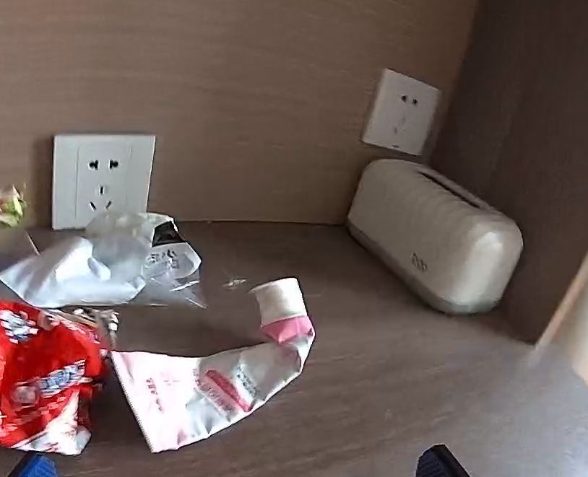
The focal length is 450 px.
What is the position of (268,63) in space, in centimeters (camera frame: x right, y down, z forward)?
(-1.9, -15.8, 37.9)

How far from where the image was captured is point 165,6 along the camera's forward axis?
12.34 inches

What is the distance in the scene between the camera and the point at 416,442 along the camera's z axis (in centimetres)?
23.7

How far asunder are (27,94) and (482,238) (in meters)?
0.387

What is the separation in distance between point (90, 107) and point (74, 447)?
0.876 feet

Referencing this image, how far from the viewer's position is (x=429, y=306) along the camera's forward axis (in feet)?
1.298

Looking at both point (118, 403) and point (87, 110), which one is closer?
point (118, 403)

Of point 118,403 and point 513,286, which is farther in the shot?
point 513,286

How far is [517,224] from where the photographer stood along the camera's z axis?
419mm

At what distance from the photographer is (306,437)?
0.219m

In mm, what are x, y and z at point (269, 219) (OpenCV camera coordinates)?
(-25, -20, 462)

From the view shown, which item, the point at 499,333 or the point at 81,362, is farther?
the point at 499,333

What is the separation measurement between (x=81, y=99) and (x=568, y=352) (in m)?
0.698

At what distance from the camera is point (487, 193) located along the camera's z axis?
451 mm

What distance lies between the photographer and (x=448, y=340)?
353 mm

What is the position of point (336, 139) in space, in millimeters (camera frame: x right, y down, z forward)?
(44, -102, 450)

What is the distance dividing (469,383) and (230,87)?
310 millimetres

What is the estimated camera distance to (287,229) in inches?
18.12

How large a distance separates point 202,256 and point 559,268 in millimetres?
333

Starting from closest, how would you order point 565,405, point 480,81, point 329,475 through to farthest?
point 329,475, point 565,405, point 480,81

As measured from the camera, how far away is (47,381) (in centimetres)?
14.8

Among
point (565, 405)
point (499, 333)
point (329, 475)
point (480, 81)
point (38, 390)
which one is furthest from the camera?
point (480, 81)

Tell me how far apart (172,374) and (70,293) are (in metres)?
0.075
